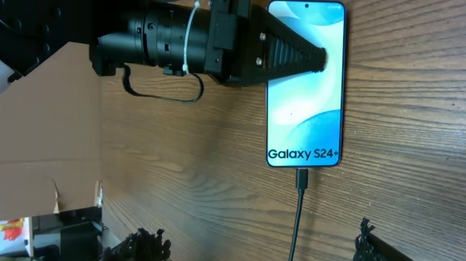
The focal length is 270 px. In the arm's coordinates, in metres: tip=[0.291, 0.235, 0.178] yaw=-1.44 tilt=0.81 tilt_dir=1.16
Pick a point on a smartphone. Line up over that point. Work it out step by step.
Smartphone: at (306, 94)
Where the gripper would land: (405, 180)
Gap right in the picture: about -0.088 m
Gap up in the picture: about 0.080 m
Picture right, in the arm's axes = (cos(yaw), sin(yaw)) = (cos(-1.44), sin(-1.44)) = (0.130, -0.991)
Picture up, in the arm's axes = (-sin(yaw), cos(yaw)) = (0.991, 0.130)
Move = gap right * picture right + gap up * picture up = -0.088 * (0.130, -0.991) + 0.080 * (0.991, 0.130) = (0.068, 0.098) m
Goal = tip + move = (0.291, 0.235) + (0.068, 0.098) = (0.359, 0.333) m
Length of the move = sqrt(0.068^2 + 0.098^2) = 0.119 m
Lined up before moving (within 0.02 m)? 0.119 >= 0.02, so no
